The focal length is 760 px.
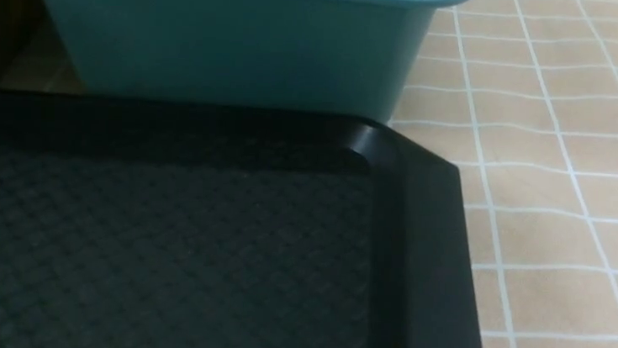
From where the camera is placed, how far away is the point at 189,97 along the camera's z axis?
411 mm

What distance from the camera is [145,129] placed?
40.6 centimetres

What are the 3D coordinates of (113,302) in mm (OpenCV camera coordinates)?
(-77, 51, 311)

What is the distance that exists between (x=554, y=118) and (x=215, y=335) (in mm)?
235

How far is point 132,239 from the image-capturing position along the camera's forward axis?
0.342 meters

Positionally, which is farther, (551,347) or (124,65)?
(124,65)

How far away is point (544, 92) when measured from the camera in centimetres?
44.7

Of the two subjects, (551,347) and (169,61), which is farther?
(169,61)

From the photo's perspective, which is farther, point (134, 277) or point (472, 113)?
point (472, 113)

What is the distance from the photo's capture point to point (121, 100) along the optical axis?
1.339 ft

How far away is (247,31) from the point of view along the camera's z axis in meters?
0.376

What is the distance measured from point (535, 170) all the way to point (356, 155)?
3.63 inches

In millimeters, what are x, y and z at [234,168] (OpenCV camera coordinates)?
(-36, -2, 381)

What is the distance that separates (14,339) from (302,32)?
7.29 inches

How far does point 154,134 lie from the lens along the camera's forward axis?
0.405 metres

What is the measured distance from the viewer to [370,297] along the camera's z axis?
1.010 ft

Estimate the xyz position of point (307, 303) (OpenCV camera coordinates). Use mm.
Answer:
(-1, 52, 307)

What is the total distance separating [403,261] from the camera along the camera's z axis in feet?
0.966

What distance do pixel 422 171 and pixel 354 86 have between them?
0.265 ft

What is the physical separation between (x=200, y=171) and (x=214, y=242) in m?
0.053

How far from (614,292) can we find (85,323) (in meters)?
0.214
